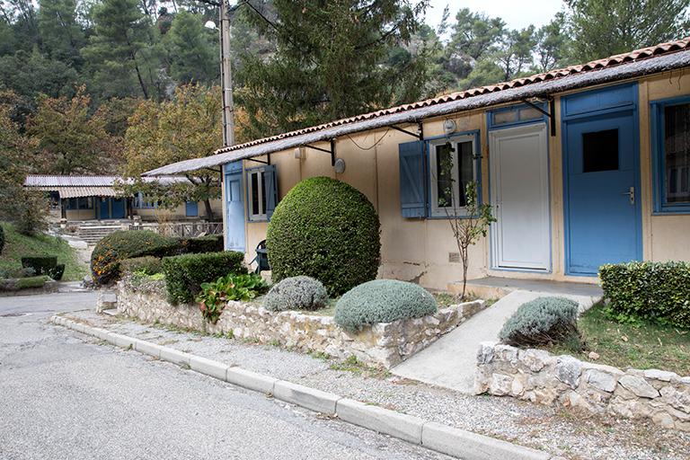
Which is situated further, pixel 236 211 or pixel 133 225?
pixel 133 225

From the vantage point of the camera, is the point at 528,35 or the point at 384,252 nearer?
the point at 384,252

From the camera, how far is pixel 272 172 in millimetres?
12828

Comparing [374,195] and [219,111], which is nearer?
[374,195]

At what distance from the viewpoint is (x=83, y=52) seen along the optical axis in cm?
4878

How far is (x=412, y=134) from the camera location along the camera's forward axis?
374 inches

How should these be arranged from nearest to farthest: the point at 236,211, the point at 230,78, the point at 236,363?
the point at 236,363, the point at 236,211, the point at 230,78

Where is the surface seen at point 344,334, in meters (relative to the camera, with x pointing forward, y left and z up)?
(6.53, 0.01, -1.29)

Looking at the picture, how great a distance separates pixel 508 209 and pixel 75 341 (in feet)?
25.6

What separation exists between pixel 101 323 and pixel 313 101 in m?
11.6

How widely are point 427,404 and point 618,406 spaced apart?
5.26ft

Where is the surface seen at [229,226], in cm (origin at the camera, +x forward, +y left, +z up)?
(1496, 325, 9)

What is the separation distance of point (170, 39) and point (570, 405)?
5736cm

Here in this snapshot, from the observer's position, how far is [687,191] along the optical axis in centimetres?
679

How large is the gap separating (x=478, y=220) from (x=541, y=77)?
233cm

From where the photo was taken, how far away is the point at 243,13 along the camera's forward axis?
19328 millimetres

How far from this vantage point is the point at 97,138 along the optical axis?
43.4 m

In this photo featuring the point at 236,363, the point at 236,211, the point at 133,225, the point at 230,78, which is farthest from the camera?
the point at 133,225

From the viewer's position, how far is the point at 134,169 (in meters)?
28.3

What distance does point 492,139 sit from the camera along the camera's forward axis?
28.5 ft

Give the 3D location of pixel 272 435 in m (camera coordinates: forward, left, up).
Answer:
(4.65, 0.63, -1.80)

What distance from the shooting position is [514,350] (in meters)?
4.94

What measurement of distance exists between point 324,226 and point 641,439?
5.45m
